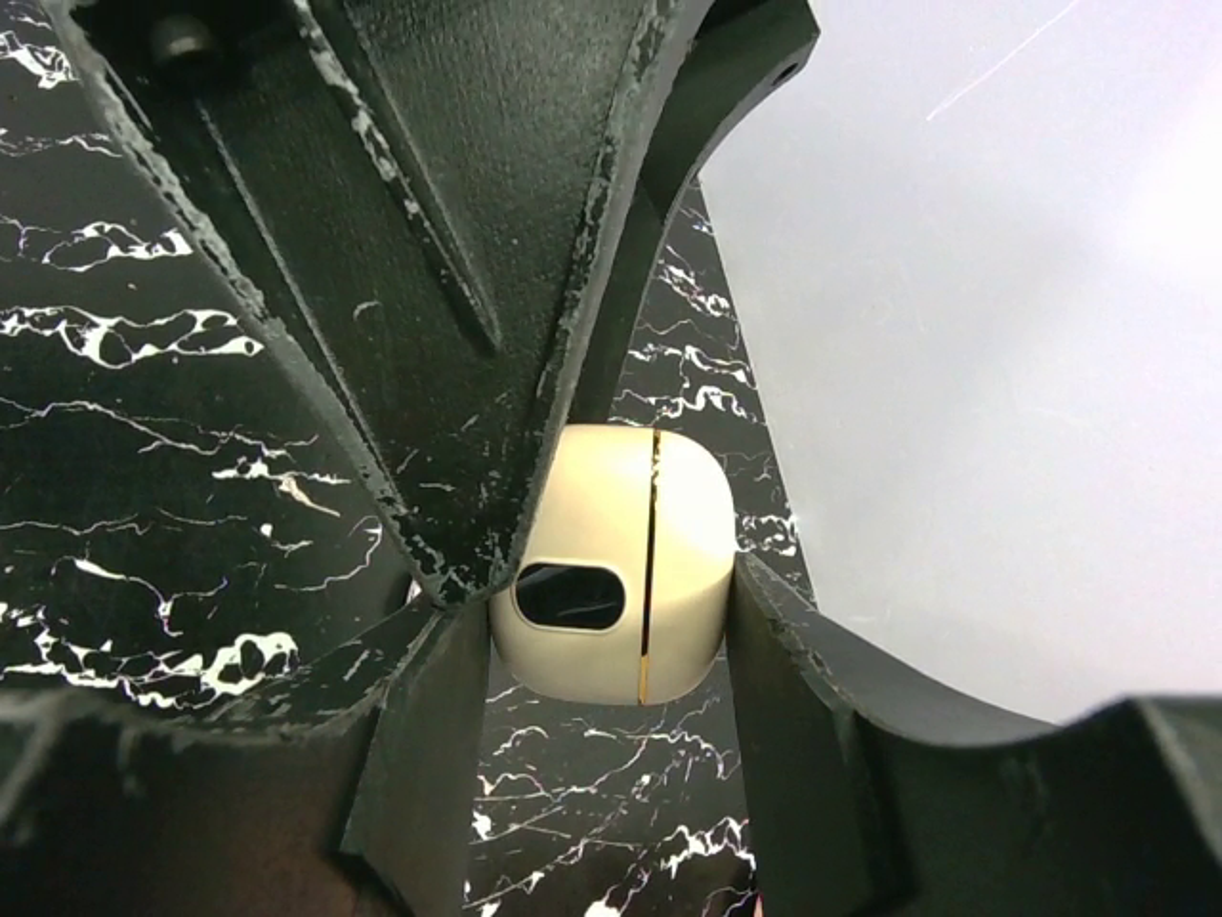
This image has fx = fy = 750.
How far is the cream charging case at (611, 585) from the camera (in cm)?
13.6
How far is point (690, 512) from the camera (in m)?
0.126
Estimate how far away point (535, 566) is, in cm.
12.5
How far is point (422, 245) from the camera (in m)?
0.087
